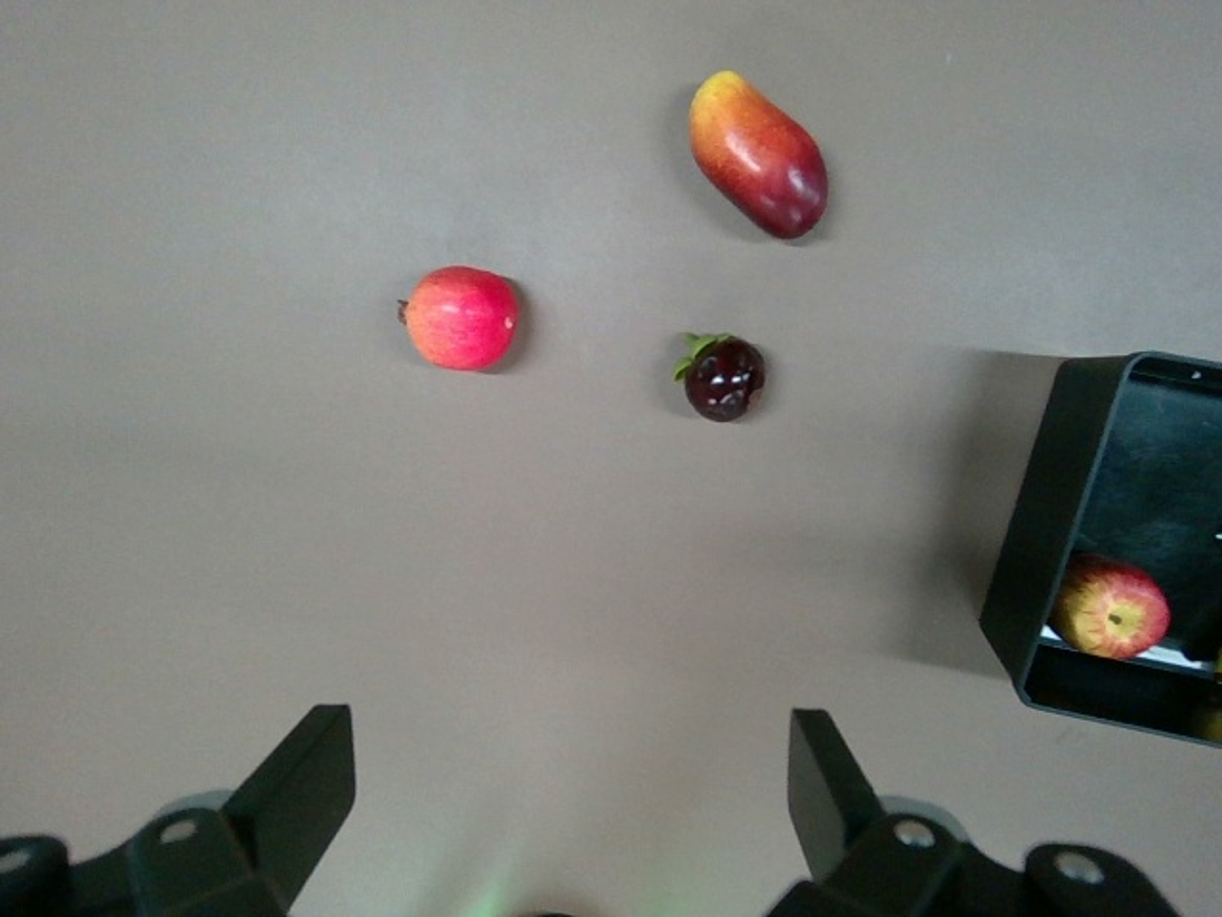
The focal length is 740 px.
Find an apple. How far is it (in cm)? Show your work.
Pixel: (1112, 608)
Edge pixels: (1098, 656), (1128, 567)
Apparent size = √((1128 − 1098)² + (656 − 567)²) = 94 px
Actual size ≈ 6.6 cm
Distance from the camera = focal length × actual size / apparent size = 740 × 6.6 / 94 = 52.0 cm
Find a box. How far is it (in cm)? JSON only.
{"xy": [1053, 516], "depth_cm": 49.9}
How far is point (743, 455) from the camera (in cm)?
58.2
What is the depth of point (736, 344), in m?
0.53
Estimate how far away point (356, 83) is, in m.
0.56
